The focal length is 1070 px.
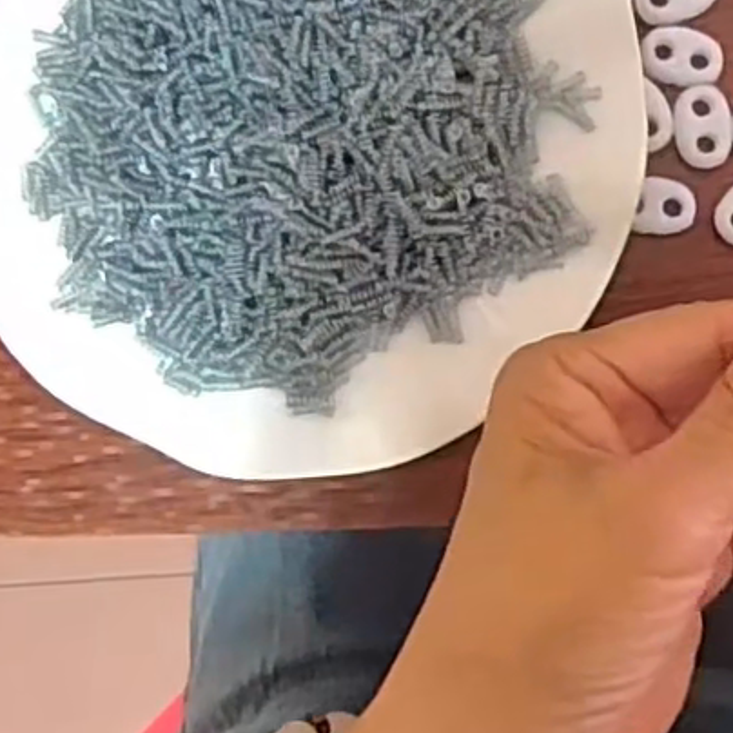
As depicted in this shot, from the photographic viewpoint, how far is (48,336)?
30.2cm

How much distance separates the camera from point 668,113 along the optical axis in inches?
11.34

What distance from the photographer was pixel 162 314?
0.985ft

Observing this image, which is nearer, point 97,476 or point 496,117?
point 496,117

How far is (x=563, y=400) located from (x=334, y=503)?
110 mm

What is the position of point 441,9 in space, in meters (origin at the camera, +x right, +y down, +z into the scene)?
(0.020, -0.097, 0.284)

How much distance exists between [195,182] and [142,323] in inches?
1.65

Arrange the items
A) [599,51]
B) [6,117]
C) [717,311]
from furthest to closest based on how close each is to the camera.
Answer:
[6,117]
[599,51]
[717,311]

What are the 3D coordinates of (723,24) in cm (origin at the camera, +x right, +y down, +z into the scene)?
(9.9, -9.5, 28.6)

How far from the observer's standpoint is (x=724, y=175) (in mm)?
287

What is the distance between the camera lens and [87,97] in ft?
0.982

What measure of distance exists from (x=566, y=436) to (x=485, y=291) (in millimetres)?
76

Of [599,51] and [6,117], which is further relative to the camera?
[6,117]

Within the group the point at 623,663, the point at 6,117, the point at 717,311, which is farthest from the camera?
the point at 6,117

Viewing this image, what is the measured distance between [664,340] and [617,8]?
10.0 centimetres

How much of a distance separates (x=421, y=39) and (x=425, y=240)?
0.055 meters

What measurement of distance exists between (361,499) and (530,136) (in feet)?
0.371

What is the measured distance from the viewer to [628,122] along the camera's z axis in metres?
0.273

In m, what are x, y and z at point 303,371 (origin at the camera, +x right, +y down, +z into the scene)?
(-0.017, 0.001, 0.294)

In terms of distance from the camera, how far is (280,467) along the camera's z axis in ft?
0.953

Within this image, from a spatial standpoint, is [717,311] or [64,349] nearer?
[717,311]

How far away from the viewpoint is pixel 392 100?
0.284m

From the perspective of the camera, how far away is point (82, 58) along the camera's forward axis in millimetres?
300
